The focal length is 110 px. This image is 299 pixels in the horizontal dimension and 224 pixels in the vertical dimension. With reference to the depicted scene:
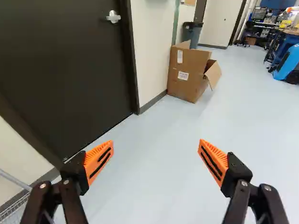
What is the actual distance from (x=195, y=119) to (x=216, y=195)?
2.751 feet

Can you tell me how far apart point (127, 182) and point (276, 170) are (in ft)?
4.18

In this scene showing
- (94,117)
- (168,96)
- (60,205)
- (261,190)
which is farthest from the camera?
(168,96)

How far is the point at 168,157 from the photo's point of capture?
1.03 m

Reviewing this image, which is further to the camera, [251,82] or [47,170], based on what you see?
[251,82]

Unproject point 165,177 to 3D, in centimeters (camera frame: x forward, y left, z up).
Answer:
(89.9, -12.9, -53.3)

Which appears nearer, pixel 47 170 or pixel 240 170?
pixel 240 170

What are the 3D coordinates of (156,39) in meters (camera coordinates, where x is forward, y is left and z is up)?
(1.214, -0.072, 0.759)

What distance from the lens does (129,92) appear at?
1.34 metres

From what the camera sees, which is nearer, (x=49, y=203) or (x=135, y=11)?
(x=49, y=203)

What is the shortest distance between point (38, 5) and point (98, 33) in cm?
33.7

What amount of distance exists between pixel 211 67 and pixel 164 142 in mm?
1229

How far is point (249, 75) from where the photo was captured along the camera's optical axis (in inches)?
100.45

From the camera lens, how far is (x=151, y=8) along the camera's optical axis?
102.1 centimetres

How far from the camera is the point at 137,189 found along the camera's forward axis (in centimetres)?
83.9

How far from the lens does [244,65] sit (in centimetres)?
315.3

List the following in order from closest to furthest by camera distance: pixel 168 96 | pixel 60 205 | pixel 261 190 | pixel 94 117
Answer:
1. pixel 261 190
2. pixel 60 205
3. pixel 94 117
4. pixel 168 96

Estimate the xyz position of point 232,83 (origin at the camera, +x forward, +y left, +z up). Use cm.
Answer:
(224.7, -167.5, 57.8)

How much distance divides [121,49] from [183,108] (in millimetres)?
1062

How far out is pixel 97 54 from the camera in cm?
91.3

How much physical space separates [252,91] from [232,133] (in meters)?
1.34

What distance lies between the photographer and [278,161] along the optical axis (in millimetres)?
956

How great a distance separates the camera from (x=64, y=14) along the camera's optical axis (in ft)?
2.27
